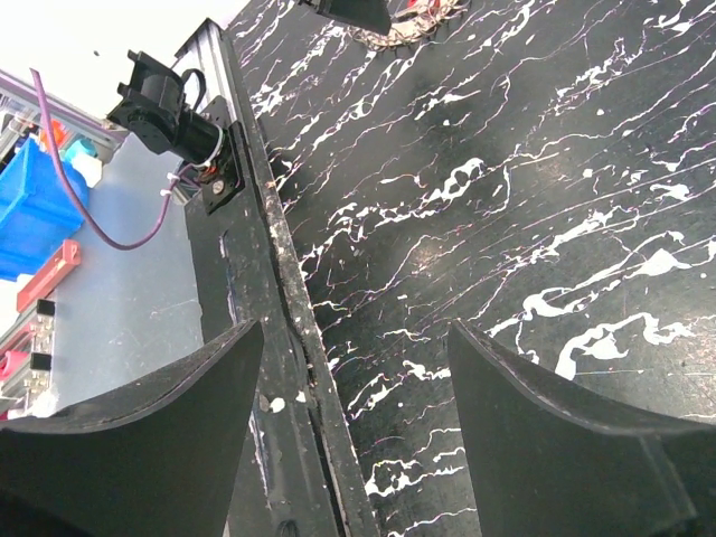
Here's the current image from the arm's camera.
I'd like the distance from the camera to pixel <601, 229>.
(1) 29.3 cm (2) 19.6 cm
(1)
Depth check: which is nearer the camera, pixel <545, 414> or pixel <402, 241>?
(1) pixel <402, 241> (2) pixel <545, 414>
(2)
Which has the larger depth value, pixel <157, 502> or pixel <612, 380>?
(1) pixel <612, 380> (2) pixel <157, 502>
(1)
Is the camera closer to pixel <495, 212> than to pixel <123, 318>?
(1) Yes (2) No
(1)
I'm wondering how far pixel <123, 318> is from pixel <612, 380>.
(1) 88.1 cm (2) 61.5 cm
(2)
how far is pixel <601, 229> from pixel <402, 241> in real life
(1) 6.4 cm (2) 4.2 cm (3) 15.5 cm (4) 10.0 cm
(3)
